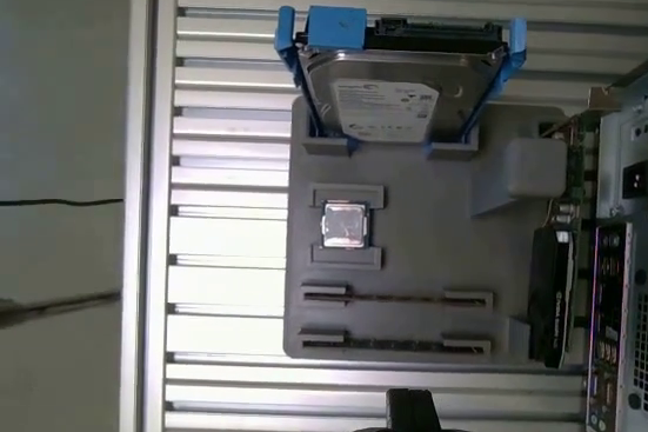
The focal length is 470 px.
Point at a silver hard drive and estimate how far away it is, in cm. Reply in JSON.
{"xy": [394, 104], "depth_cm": 27.5}
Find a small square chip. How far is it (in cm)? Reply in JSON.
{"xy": [343, 223], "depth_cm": 35.2}
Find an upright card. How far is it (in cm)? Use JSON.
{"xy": [549, 292], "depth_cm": 30.1}
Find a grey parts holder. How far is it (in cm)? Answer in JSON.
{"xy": [412, 208], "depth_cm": 36.3}
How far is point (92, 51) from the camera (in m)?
1.139
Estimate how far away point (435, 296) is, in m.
0.364
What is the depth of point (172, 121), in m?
0.370
